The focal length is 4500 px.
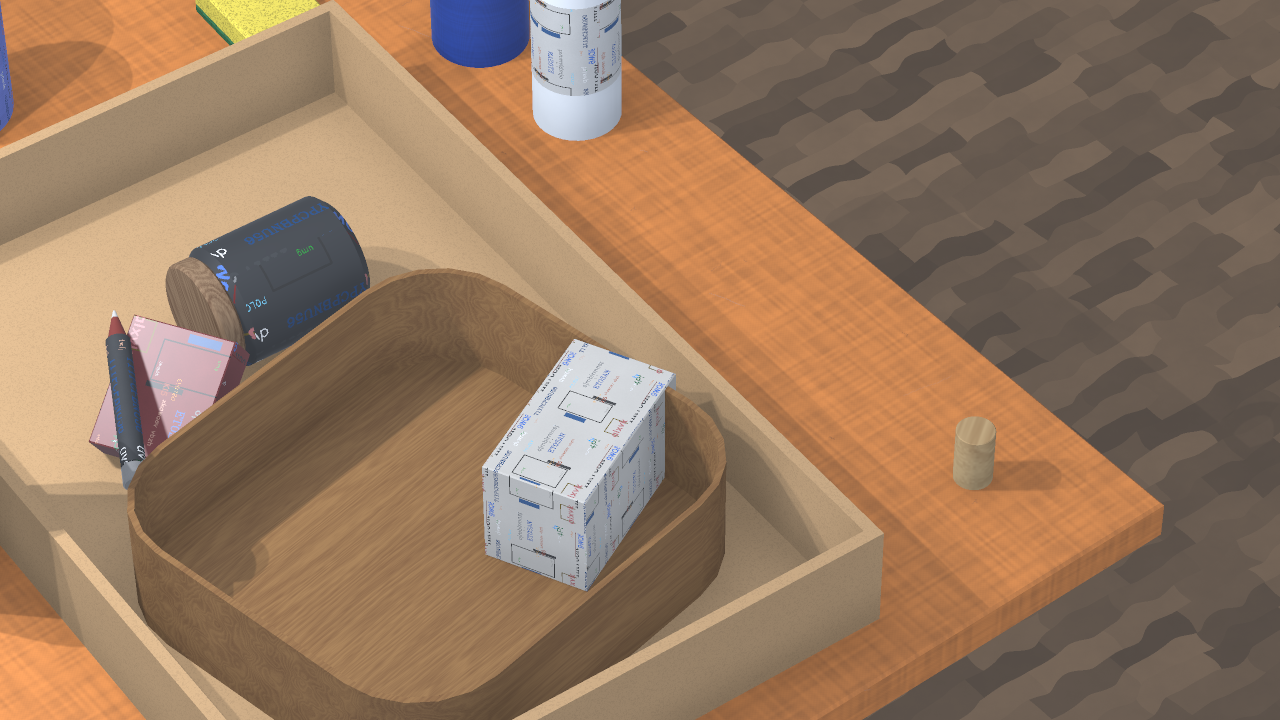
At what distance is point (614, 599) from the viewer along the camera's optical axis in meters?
2.63

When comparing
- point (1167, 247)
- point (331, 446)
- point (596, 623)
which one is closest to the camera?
point (596, 623)

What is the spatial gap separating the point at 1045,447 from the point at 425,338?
396 mm

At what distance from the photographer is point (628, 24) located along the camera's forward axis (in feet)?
13.74

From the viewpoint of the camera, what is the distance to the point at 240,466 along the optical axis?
276.6 centimetres

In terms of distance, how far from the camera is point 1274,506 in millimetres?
3747

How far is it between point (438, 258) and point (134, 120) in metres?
0.22

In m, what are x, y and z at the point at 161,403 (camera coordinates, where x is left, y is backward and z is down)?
(0.295, -2.769, 0.027)

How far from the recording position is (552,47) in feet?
9.70

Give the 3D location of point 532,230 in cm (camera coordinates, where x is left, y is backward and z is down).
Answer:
(6.9, -286.7, -8.3)

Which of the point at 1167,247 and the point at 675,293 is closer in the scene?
the point at 675,293

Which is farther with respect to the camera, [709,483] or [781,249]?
[781,249]

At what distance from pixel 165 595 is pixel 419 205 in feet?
1.36

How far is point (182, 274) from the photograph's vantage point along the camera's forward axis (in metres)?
2.81

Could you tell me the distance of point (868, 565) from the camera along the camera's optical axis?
2.66m

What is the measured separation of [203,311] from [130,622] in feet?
0.90

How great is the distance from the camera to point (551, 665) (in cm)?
260.8

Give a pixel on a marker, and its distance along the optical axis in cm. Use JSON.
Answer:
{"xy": [124, 400], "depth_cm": 274.2}

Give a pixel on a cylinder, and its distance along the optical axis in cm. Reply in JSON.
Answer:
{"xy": [974, 453], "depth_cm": 275.6}
